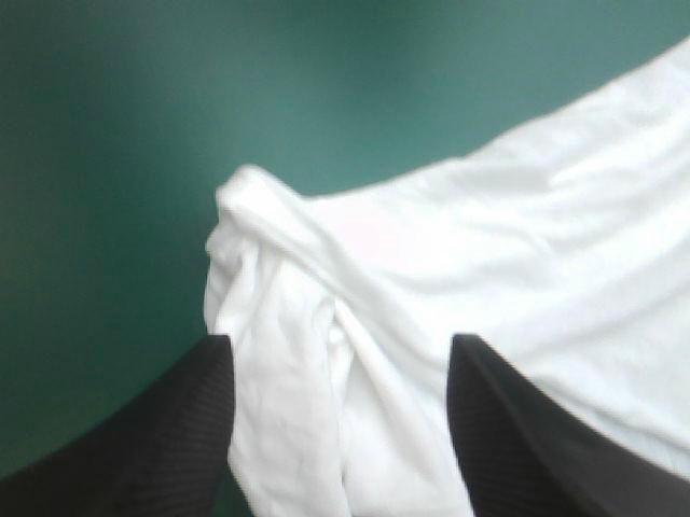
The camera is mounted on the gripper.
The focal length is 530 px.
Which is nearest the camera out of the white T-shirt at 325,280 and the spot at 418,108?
Pretty sure it's the white T-shirt at 325,280.
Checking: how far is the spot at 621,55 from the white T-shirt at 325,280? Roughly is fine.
That's roughly 26 centimeters.
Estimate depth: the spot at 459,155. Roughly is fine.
33 centimeters.
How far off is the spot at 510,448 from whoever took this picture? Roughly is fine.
Roughly 8 centimeters from the viewpoint.
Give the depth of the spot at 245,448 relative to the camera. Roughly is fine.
Depth: 27 centimeters.
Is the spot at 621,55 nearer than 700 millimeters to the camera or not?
yes
